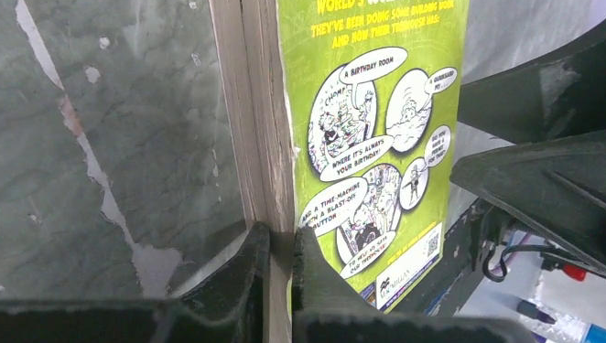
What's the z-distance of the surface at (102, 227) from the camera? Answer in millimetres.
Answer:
Around 114 mm.
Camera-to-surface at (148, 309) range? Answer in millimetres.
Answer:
About 34 mm.
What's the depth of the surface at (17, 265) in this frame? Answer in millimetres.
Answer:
About 100 mm from the camera.
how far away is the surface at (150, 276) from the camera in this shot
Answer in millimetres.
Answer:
Roughly 130 mm.
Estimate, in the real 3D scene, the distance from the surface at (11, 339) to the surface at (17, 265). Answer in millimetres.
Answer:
approx 85 mm
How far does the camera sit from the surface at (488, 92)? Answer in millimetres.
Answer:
221 mm from the camera.
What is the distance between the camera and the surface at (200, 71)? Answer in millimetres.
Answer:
The surface at (200, 71) sits about 125 mm away.
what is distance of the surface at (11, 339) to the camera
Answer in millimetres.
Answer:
About 32 mm from the camera.
